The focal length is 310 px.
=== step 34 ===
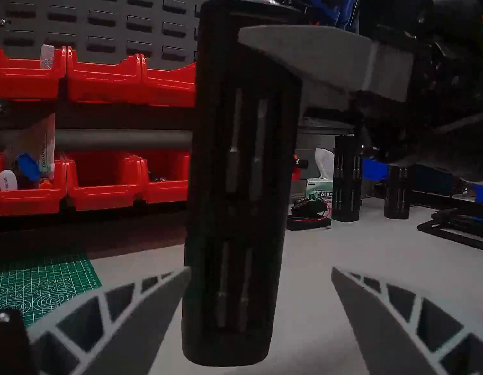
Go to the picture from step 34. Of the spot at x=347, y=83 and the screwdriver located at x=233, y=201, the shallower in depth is the spot at x=347, y=83.
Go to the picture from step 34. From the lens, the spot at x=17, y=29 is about 49 centimeters away.
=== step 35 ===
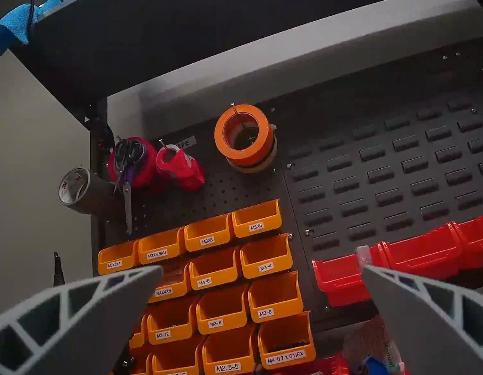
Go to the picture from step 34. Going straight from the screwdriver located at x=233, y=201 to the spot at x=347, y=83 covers 8 centimeters.
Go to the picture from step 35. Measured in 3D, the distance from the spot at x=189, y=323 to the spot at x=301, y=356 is 20 centimeters.
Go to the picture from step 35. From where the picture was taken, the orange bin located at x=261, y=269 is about 55 centimeters away.
